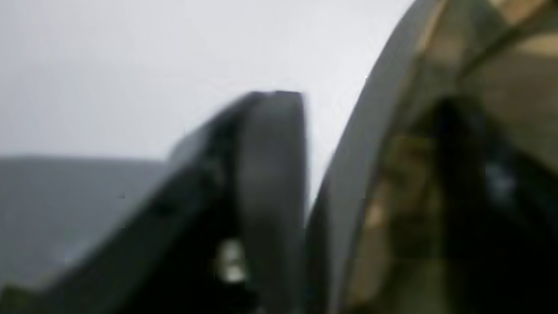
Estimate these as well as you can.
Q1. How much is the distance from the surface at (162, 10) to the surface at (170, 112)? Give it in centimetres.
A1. about 2.3cm

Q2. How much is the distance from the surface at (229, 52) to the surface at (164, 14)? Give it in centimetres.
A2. about 1.6cm

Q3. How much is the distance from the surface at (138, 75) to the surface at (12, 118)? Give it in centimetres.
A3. about 2.8cm

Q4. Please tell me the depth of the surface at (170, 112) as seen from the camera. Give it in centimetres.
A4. about 12.4cm

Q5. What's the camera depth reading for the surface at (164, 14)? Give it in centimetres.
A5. about 12.3cm

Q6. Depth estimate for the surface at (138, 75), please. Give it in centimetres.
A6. about 12.3cm

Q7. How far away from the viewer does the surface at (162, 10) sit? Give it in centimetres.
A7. about 12.3cm

